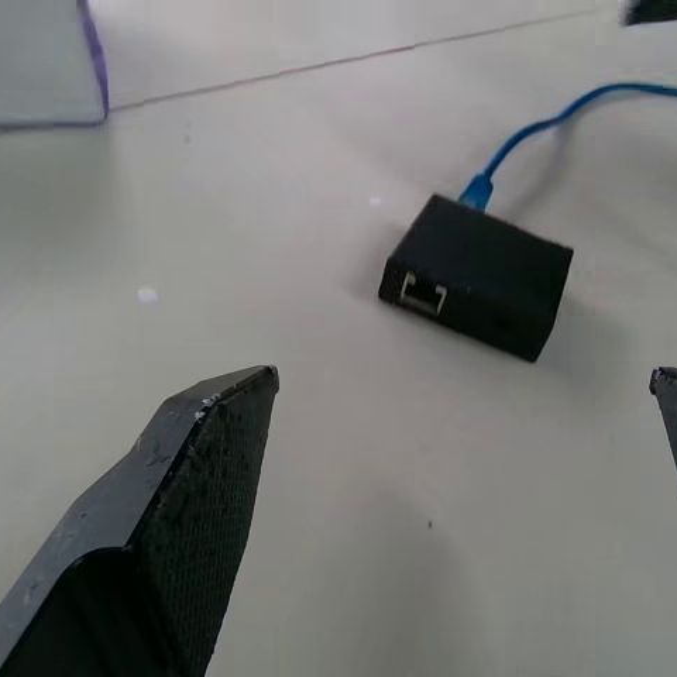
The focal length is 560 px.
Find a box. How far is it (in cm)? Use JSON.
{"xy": [478, 275], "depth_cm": 17.8}
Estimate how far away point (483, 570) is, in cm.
12.7
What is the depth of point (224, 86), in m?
0.242
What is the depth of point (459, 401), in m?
0.162
